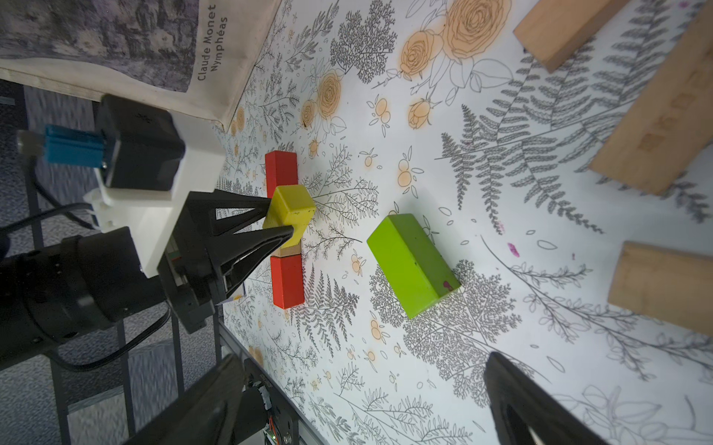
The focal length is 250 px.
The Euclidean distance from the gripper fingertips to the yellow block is 16cm.
